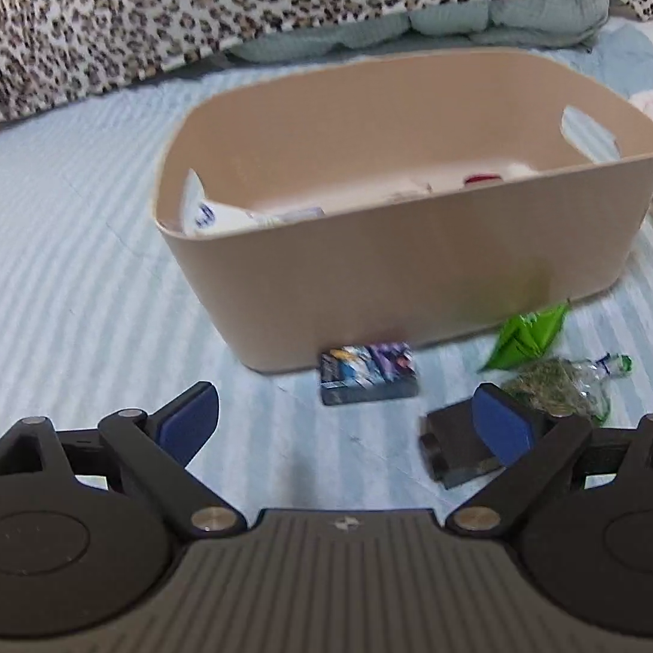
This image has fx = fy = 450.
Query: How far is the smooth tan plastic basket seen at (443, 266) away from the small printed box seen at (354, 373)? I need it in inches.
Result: 2.9
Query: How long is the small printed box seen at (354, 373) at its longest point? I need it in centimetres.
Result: 4.9
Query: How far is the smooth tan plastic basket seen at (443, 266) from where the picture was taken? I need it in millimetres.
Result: 210
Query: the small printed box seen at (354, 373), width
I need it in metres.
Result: 0.031
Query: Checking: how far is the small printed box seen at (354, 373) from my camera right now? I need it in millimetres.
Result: 232
